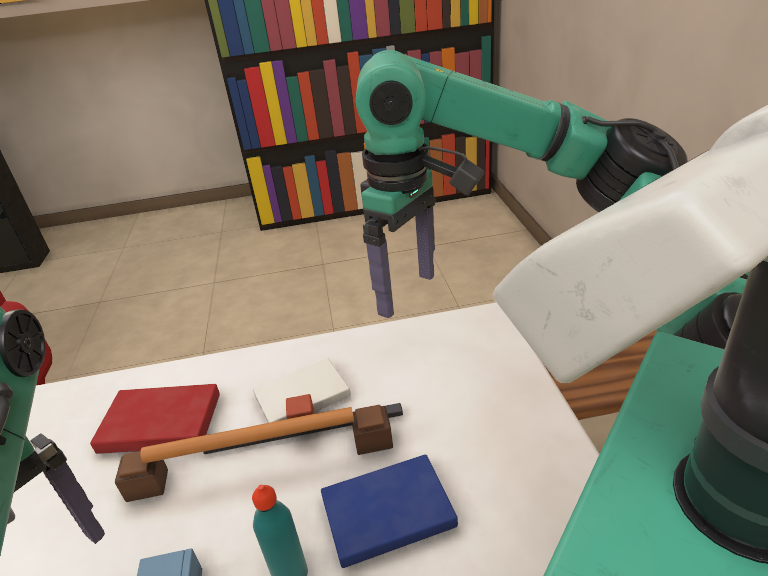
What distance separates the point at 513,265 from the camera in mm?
2912

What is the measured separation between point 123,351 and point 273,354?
160.0 cm

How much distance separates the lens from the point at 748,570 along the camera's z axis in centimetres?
26.3

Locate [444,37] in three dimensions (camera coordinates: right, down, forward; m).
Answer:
(0.332, -1.373, 3.066)

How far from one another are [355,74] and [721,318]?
9.583 ft

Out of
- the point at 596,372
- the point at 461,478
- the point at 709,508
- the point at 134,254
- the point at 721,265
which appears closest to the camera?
the point at 721,265

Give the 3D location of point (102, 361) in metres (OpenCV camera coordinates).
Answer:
(-1.290, 0.337, 2.563)

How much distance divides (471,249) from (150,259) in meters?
1.888

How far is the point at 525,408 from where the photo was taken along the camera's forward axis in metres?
1.120

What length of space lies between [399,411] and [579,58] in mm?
1874

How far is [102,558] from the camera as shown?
933 millimetres

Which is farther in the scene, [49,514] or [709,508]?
[49,514]

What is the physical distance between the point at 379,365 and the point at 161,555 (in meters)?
0.574

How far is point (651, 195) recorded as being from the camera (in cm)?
16.7

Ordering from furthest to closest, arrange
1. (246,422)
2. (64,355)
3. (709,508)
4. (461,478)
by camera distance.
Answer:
(64,355), (246,422), (461,478), (709,508)

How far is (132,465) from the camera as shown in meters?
1.001

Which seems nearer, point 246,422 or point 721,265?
point 721,265

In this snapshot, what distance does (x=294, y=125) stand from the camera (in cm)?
318.3

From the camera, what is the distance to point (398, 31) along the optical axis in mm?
2990

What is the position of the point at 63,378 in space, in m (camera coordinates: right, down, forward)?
(-1.426, 0.403, 2.488)

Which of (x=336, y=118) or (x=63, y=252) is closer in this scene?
(x=336, y=118)

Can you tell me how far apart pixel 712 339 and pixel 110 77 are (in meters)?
3.801

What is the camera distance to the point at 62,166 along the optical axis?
3660 millimetres
